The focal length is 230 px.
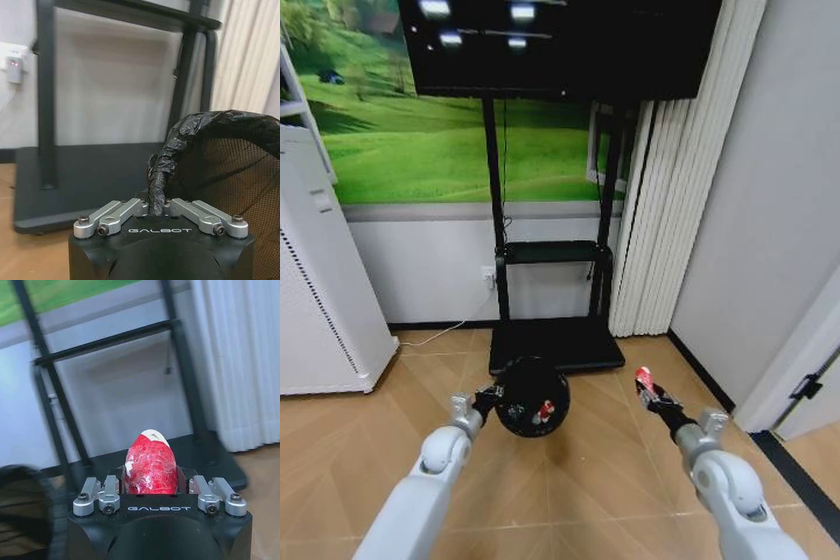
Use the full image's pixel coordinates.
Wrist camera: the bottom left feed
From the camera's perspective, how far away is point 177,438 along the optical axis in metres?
1.080

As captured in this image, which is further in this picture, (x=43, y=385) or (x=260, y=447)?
(x=260, y=447)

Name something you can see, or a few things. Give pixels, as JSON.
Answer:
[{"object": "crumpled red-and-white scrap", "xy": [150, 465]}]

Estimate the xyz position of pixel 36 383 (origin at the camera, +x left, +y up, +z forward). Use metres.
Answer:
(0.368, 0.130, 0.809)

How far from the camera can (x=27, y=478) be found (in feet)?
1.266

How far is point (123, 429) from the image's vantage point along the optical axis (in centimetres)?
114.0

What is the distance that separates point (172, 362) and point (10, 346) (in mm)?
745

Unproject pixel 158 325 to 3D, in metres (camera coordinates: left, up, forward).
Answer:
(-0.056, 0.289, 0.695)

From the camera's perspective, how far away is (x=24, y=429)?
117.8cm

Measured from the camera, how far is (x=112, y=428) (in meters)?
1.142

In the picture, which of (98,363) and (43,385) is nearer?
(43,385)

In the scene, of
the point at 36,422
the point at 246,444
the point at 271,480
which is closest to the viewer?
the point at 271,480

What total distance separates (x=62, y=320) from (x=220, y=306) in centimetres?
65.4

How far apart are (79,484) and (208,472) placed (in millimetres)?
507

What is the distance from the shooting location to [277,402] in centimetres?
89.0

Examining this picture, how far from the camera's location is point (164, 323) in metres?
0.703

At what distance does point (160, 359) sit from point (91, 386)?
348mm

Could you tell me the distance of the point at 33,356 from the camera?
1.045m
